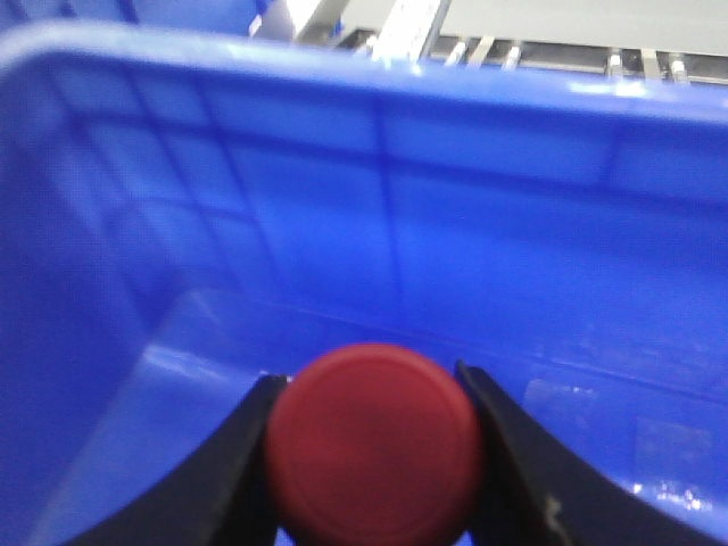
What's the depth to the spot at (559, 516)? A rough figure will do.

66 mm

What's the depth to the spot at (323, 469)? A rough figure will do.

93 mm

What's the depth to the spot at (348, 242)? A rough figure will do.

233 mm

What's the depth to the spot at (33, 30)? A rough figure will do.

206 mm

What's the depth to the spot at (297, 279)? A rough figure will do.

271 mm

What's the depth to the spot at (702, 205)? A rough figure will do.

162 mm

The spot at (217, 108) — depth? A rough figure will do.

196 mm

